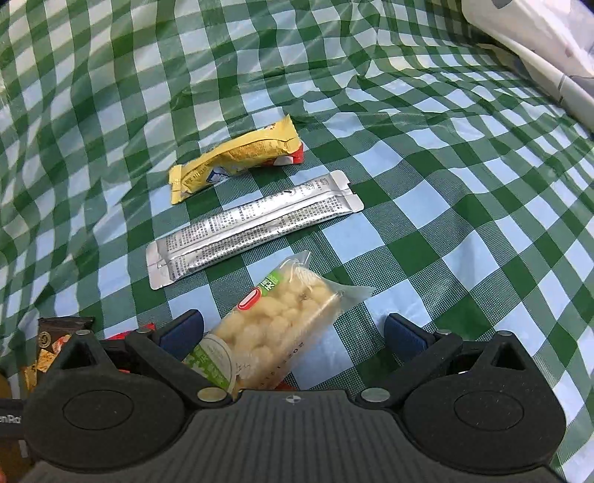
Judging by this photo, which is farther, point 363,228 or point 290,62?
point 290,62

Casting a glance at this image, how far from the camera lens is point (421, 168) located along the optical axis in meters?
0.203

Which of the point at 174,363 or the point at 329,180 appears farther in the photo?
the point at 329,180

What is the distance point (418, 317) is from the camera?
0.145m

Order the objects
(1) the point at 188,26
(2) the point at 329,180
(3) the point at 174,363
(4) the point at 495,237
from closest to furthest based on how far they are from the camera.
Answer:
(3) the point at 174,363
(4) the point at 495,237
(2) the point at 329,180
(1) the point at 188,26

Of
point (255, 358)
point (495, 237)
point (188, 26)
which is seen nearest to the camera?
point (255, 358)

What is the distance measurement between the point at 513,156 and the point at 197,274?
314mm

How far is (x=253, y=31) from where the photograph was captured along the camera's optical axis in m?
0.266

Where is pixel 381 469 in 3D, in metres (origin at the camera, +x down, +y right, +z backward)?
(0.037, 0.015, -0.034)

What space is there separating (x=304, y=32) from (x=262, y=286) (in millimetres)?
333

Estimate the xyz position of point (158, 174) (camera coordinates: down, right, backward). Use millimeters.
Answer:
(-71, -133, -242)

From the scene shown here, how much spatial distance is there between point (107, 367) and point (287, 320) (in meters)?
0.089

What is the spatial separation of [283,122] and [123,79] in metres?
0.215

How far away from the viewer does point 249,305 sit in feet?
0.458

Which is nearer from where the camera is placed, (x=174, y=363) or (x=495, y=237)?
(x=174, y=363)

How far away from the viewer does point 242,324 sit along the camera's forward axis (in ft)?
0.441

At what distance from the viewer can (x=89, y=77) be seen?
203mm

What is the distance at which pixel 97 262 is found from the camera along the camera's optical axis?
199mm

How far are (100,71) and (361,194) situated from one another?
12.31 inches

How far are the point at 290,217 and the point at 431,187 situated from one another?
0.111 meters

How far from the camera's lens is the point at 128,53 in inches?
8.59

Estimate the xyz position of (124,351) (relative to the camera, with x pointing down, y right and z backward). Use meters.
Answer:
(0.036, -0.058, -0.078)

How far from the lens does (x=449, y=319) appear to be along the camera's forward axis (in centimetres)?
14.1
